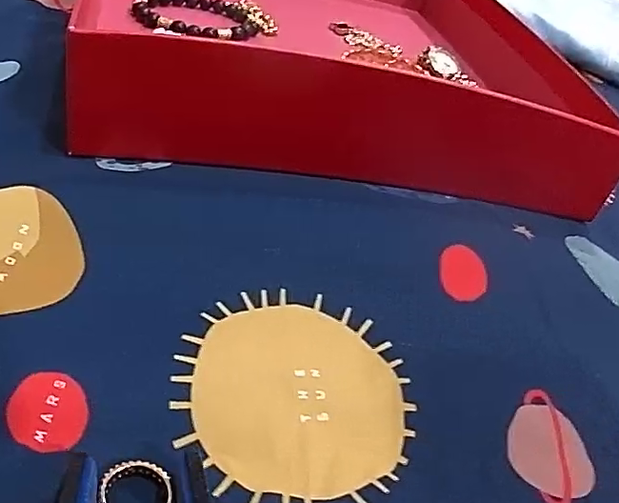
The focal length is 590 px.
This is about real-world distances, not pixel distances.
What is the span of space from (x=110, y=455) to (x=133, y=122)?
0.365 ft

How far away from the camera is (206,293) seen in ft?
0.539

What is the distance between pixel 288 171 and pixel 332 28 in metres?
0.167

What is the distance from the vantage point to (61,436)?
0.394 feet

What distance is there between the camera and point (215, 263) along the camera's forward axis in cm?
17.4

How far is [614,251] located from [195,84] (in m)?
0.206

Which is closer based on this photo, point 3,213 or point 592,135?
point 3,213

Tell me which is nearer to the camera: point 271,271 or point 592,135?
point 271,271

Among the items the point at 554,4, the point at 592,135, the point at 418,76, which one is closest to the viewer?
the point at 418,76

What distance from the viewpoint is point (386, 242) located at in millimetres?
200

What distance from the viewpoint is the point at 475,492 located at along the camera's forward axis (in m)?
0.146

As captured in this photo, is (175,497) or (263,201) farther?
(263,201)

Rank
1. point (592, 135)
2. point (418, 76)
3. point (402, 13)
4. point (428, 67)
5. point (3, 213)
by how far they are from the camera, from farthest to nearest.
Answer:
point (402, 13) > point (428, 67) > point (592, 135) > point (418, 76) > point (3, 213)

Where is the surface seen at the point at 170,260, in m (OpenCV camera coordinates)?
(-0.041, 0.003, 0.169)

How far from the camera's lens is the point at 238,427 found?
0.452ft

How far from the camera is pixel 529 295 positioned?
0.672ft

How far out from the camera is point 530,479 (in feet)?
0.509

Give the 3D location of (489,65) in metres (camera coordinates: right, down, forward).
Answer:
(0.119, -0.116, 0.348)

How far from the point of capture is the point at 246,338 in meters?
0.158

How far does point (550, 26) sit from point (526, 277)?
0.342 metres

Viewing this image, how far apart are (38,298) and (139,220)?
44mm

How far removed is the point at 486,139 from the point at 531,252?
0.151 ft

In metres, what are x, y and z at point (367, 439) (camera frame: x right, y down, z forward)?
(0.017, 0.048, 0.147)
